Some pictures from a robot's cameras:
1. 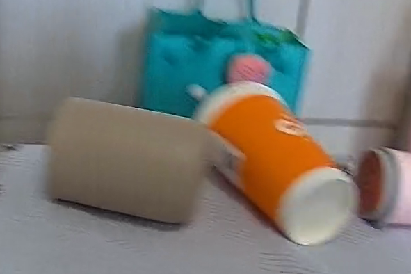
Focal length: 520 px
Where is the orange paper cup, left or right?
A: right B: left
A: right
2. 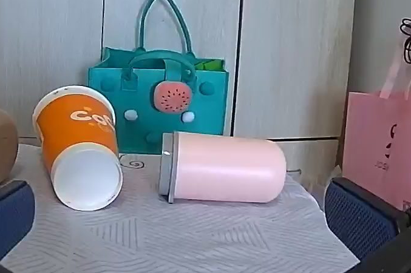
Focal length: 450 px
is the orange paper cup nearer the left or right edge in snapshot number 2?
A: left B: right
A: left
